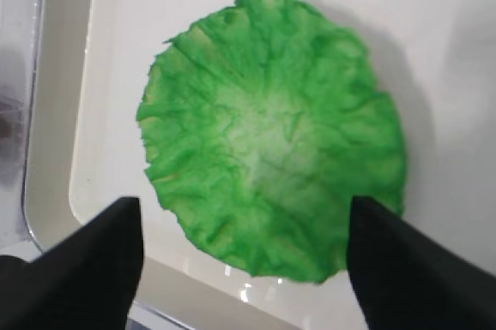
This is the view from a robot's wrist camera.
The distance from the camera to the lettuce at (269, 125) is 17.2 centimeters.
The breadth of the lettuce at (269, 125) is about 10.8 centimeters.
